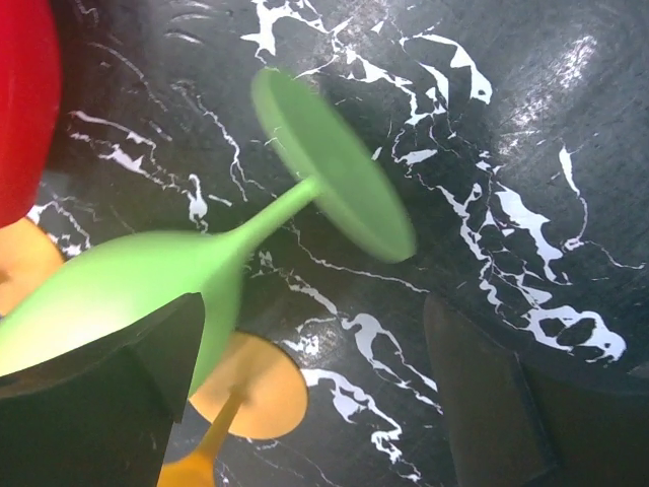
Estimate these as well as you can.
further back: the spot at pixel x=491, y=336 or the spot at pixel x=22, y=274: the spot at pixel x=22, y=274
the spot at pixel x=289, y=468 depth from viewpoint: 26.3 cm
depth order the spot at pixel x=610, y=86 vs the spot at pixel x=148, y=342 - farther: the spot at pixel x=610, y=86
viewer distance to the spot at pixel x=641, y=214: 16.8 cm
the spot at pixel x=148, y=342 distance from the spot at pixel x=289, y=468: 19.8 cm
the spot at pixel x=21, y=413 range from camera: 6.0 cm
3D distance between the spot at pixel x=21, y=413 and the spot at pixel x=610, y=86: 18.7 cm
